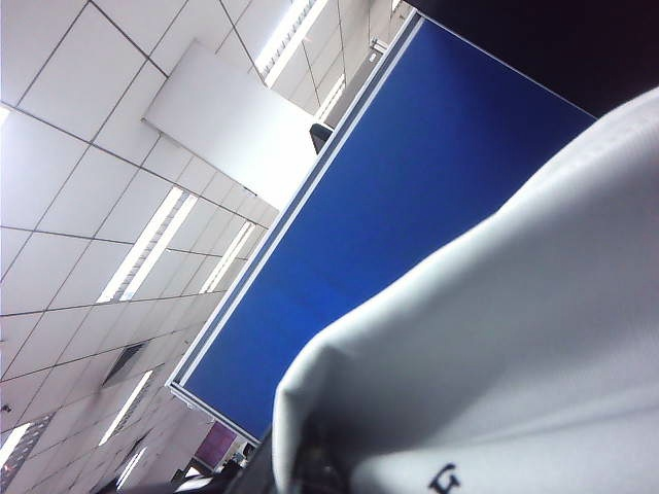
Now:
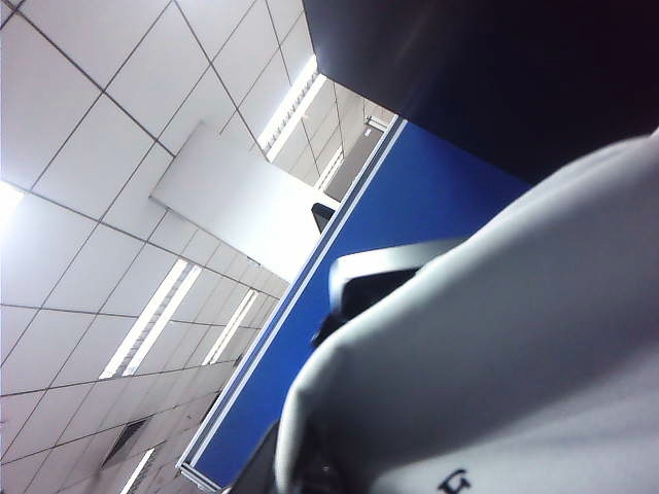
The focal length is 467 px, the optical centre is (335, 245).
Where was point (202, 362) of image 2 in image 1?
[199, 291]
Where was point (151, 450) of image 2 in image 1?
[150, 371]
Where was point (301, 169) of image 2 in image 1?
[301, 96]
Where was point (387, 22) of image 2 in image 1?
out of view
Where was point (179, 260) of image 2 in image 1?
[174, 188]
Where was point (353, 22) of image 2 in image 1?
out of view
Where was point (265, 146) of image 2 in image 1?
[263, 70]
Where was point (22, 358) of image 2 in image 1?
[17, 280]
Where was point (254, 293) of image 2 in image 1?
[251, 225]
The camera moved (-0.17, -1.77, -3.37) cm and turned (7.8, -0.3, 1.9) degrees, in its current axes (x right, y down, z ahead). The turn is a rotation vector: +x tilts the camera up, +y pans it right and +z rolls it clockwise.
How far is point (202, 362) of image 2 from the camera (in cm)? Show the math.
Same point in image 1: (199, 291)
Lens distortion: small
With the camera's turn undone = (199, 291) rotated by (-7.8, 0.3, -1.9) degrees = (201, 361)
Shift in x = 201 − 202 = -1 px, too small to triangulate
Estimated depth ≈ 402.2 cm
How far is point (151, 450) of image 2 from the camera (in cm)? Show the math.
Same point in image 1: (150, 371)
Lens distortion: small
With the camera's turn undone = (150, 371) rotated by (-7.8, 0.3, -1.9) degrees = (149, 448)
Shift in x = 149 − 151 = -2 px, too small to triangulate
Estimated depth ≈ 383.3 cm
